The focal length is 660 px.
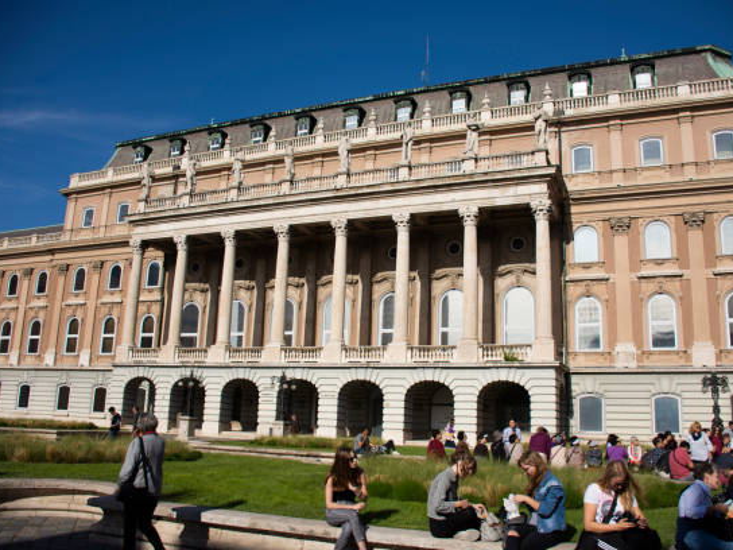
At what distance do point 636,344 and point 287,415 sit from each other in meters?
19.1

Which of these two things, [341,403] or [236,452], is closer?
[236,452]

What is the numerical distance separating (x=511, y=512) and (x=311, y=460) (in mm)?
15310

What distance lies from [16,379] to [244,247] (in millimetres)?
21573

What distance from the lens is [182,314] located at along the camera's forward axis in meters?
44.4

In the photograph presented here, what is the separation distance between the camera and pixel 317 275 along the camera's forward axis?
40993 mm

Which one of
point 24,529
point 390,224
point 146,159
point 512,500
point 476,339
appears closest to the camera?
point 512,500

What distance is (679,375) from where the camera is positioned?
102ft

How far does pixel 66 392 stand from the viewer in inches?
1884

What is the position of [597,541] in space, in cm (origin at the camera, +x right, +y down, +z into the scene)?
(286, 330, 814)

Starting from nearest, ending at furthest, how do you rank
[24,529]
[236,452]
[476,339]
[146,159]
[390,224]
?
[24,529], [236,452], [476,339], [390,224], [146,159]

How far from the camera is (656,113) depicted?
115ft

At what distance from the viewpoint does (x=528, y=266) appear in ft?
116

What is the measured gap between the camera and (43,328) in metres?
50.9

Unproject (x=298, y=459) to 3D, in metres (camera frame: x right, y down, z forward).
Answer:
(-2.45, 6.63, 23.96)

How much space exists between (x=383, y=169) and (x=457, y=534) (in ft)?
93.1

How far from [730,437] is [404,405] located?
47.9 ft

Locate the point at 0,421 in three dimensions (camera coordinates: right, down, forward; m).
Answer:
(-19.30, 7.72, 35.45)

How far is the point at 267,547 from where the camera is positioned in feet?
32.6

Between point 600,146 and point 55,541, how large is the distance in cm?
3307

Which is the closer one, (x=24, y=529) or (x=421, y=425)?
(x=24, y=529)

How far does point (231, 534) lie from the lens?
10210 mm

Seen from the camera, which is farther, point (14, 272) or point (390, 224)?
point (14, 272)
